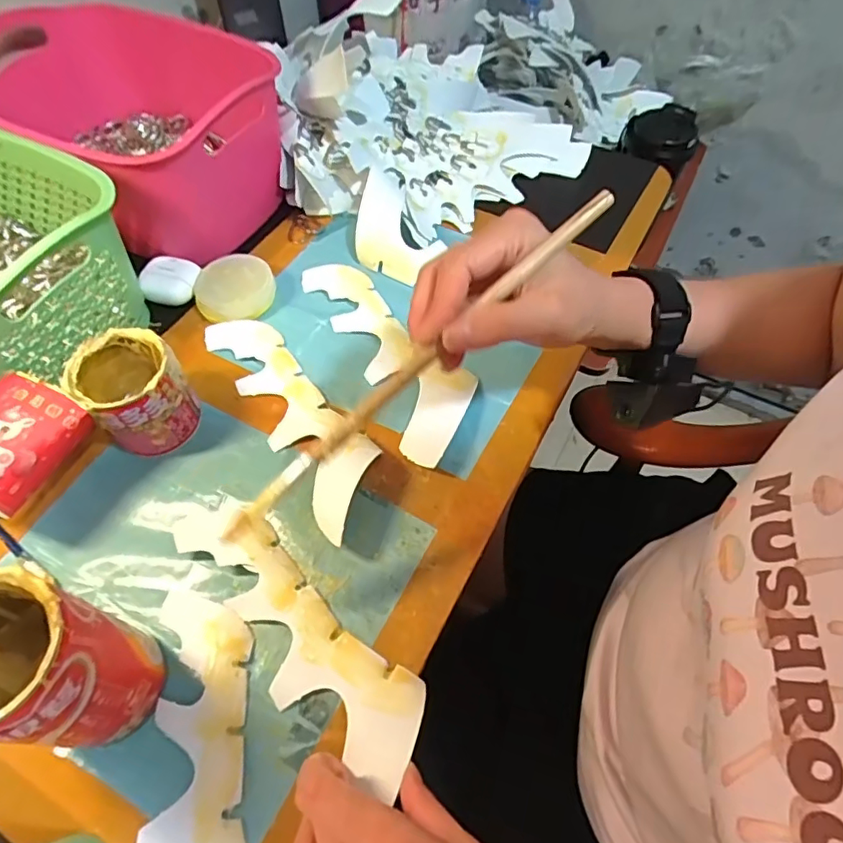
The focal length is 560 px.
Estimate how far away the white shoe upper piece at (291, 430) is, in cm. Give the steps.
Edges: (205, 328), (341, 543)
True size across the view: about 19.9 cm
Size in the image = sqrt((341 - 205)^2 + (543 - 328)^2) = 254 px
Distance from the camera = focal length * true size / size in the image = 560 * 19.9 / 254 = 43.9 cm
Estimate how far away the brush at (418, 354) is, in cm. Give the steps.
Edges: (221, 539), (611, 192)
True size across the view: about 27.4 cm
Size in the image = sqrt((611 - 221)^2 + (539 - 192)^2) = 522 px
Distance from the camera = focal length * true size / size in the image = 560 * 27.4 / 522 = 29.4 cm
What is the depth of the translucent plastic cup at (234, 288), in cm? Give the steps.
Edges: (193, 288), (276, 288)
True size across the view: about 7.4 cm
Size in the image = 276 - 193 = 83 px
Distance from the camera = focal length * true size / size in the image = 560 * 7.4 / 83 = 49.9 cm
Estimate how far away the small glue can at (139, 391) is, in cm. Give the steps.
Edges: (86, 340), (188, 440)
True size across the view: about 10.3 cm
Size in the image = sqrt((188 - 86)^2 + (440 - 340)^2) = 143 px
Distance from the camera = focal length * true size / size in the image = 560 * 10.3 / 143 = 40.3 cm
